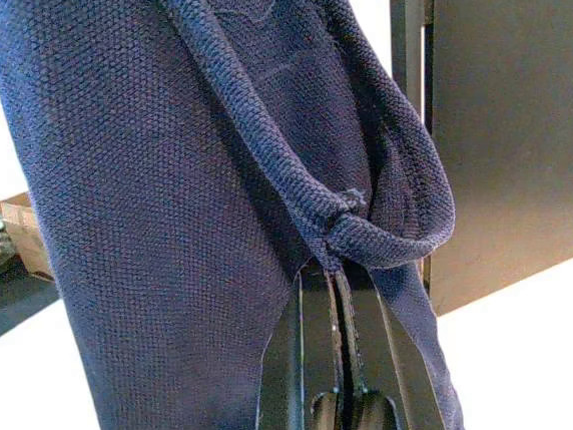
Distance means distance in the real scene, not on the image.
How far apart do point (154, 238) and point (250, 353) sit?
4.3 cm

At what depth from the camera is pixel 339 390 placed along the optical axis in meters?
0.067

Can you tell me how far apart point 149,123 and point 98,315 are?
47mm

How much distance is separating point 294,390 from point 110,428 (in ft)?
0.237

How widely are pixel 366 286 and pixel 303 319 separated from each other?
0.015m

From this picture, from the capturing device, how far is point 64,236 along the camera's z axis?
0.094 metres

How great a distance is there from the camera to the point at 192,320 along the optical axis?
106 millimetres

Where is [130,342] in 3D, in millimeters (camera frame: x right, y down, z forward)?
(-39, 31, 101)

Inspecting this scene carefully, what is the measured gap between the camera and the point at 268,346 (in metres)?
0.076

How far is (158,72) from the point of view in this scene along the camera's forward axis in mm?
84

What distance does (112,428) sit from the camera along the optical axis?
0.111 m

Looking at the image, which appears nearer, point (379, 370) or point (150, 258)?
point (379, 370)

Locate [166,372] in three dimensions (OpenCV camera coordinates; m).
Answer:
(-0.031, 0.041, 0.107)

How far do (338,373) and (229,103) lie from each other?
0.184ft

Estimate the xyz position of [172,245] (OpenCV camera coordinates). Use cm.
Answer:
(-2.8, 0.7, 10.2)

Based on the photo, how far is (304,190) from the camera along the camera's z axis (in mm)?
94

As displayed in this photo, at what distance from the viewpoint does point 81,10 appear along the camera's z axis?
0.084m

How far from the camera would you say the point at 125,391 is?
10.6 centimetres

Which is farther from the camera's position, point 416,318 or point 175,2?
point 416,318

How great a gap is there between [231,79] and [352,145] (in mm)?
38
